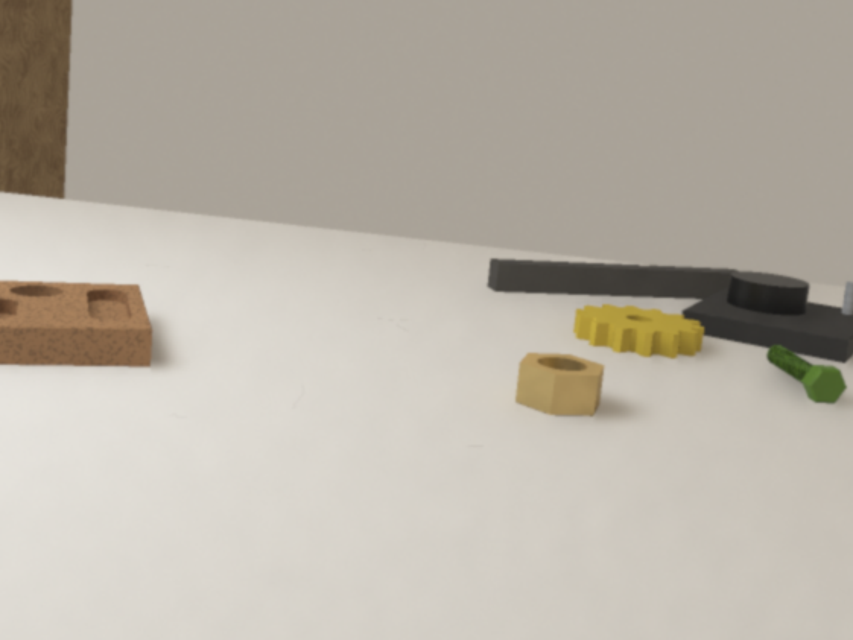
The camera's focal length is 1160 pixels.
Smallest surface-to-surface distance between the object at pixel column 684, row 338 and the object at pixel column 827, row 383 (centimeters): 2.7
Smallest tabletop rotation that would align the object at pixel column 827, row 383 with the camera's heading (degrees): 9
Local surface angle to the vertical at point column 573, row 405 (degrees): 0
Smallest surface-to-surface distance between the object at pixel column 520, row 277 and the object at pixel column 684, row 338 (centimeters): 6.3
